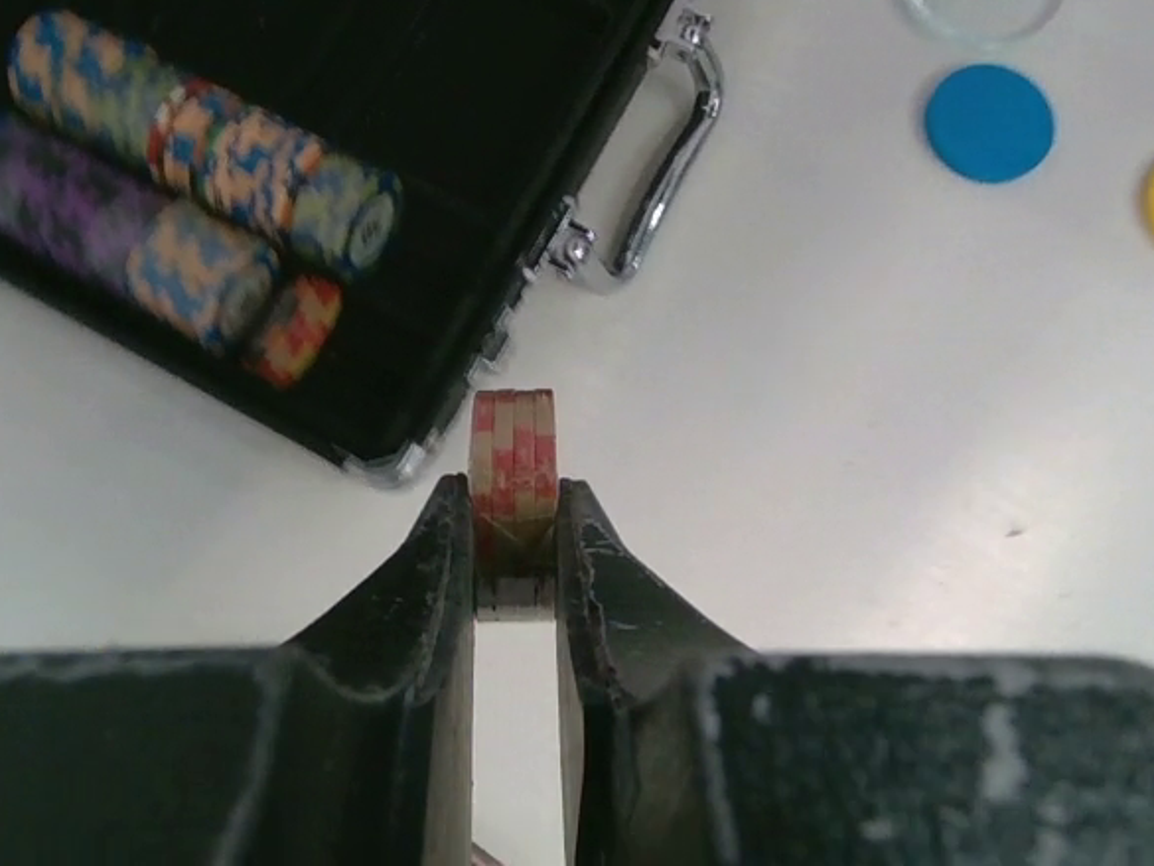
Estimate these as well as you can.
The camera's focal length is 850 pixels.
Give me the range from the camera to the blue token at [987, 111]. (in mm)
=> 337 mm.
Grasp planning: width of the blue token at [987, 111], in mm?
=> 49 mm.
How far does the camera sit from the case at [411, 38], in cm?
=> 33.0 cm.
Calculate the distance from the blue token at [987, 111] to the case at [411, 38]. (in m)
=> 0.231 m.
